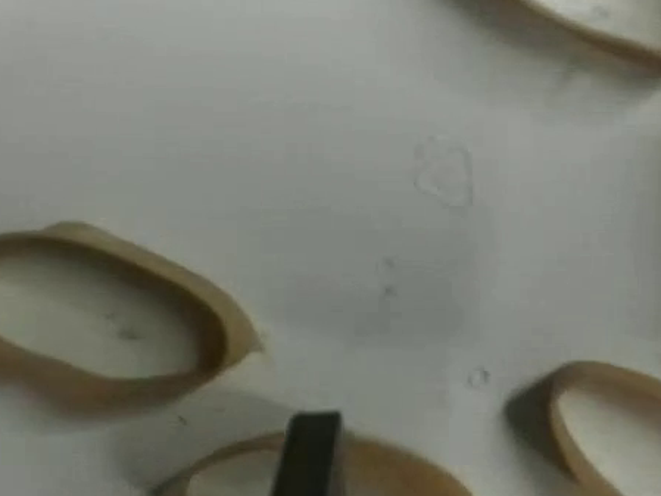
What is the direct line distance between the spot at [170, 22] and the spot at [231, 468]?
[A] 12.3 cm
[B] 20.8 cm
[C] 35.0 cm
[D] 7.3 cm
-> [D] 7.3 cm
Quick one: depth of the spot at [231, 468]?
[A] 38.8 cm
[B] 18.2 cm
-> [B] 18.2 cm
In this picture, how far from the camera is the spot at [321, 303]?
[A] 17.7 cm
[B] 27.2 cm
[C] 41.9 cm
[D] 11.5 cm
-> [A] 17.7 cm
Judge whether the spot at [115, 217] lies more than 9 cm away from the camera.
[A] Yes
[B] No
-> [A] Yes
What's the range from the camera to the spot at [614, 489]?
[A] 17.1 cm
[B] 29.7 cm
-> [A] 17.1 cm
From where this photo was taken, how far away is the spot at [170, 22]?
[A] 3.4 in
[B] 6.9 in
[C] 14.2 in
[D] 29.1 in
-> [B] 6.9 in
